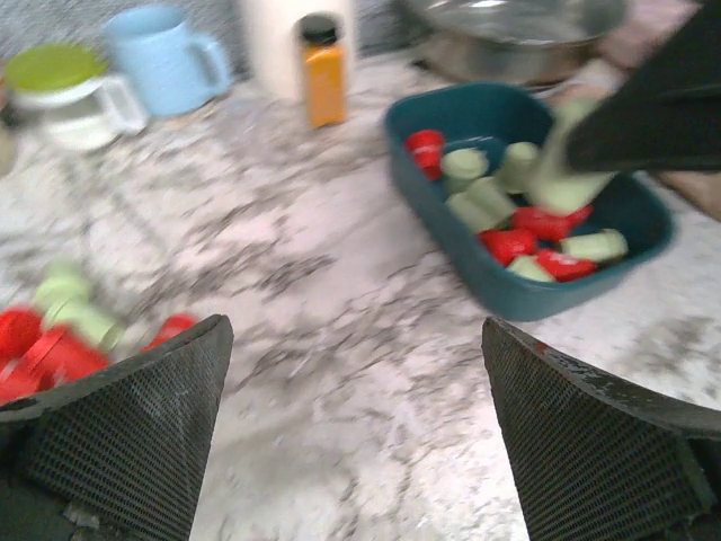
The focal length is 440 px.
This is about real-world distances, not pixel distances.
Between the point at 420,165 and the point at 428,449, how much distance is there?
257mm

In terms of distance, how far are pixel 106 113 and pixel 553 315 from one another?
0.473 metres

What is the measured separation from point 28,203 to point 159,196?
12.3 centimetres

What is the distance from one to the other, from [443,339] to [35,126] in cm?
49.9

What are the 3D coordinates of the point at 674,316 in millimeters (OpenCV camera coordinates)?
(252, 35, 350)

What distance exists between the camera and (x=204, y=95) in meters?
0.497

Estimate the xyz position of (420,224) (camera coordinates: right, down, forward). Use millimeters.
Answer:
(56, -44, 408)

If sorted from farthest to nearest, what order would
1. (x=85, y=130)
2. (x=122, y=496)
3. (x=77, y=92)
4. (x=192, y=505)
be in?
(x=85, y=130) → (x=77, y=92) → (x=192, y=505) → (x=122, y=496)

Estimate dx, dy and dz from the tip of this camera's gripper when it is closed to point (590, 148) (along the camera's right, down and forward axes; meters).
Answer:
(0.095, -0.065, 0.018)

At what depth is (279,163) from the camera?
1.504ft

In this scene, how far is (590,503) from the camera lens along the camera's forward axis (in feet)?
0.252

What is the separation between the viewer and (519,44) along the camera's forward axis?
464 millimetres

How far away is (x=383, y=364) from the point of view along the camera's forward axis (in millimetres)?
322

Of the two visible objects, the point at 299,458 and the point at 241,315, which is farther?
the point at 241,315

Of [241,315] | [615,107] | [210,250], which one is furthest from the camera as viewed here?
[210,250]

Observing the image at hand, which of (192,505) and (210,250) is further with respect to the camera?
(210,250)

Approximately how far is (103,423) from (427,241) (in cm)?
33.8

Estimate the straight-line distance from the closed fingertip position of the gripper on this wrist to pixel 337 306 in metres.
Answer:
0.203

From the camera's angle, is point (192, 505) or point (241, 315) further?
point (241, 315)

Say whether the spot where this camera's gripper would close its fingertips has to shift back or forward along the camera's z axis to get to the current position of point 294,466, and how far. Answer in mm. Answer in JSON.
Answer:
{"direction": "forward", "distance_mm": 128}

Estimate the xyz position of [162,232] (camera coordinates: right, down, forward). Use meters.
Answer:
(-0.178, -0.036, 0.397)

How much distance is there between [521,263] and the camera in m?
0.334

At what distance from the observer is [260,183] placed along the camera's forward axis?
44.0 cm

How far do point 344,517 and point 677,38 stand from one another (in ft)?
0.900

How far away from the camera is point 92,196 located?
424 mm

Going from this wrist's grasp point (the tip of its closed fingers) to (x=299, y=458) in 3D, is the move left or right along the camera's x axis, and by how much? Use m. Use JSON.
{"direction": "left", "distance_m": 0.033}

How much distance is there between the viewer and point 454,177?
0.392 meters
